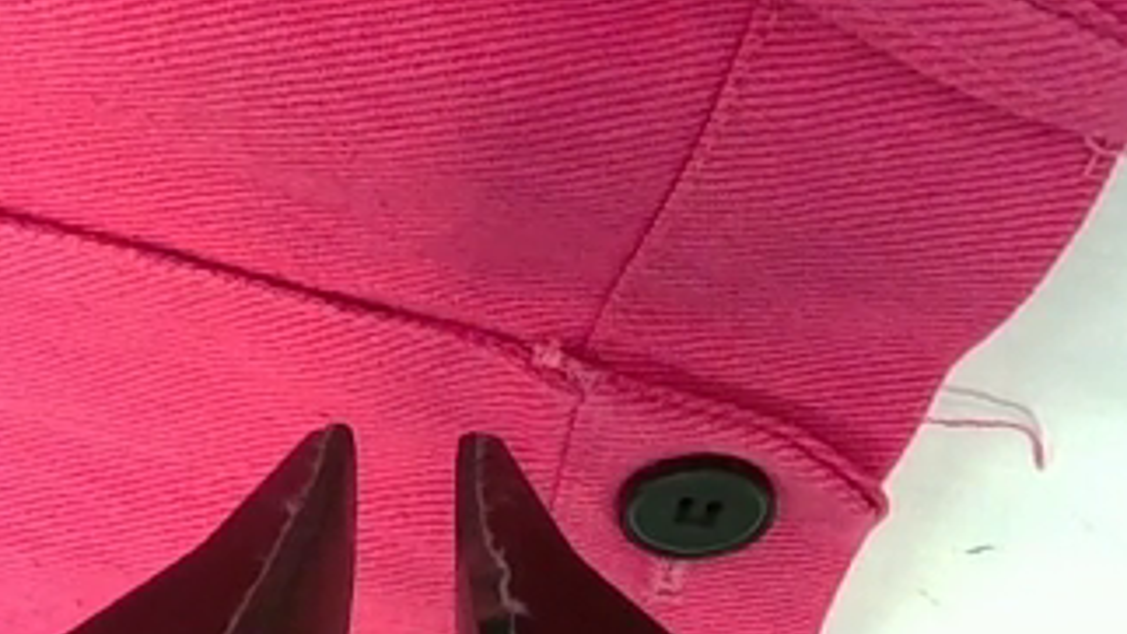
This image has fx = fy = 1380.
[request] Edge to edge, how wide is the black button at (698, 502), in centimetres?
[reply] 2.1
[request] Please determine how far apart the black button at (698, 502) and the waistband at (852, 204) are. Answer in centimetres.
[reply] 4.7
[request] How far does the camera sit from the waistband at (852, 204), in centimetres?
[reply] 15.7
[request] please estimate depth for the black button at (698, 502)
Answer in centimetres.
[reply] 18.1
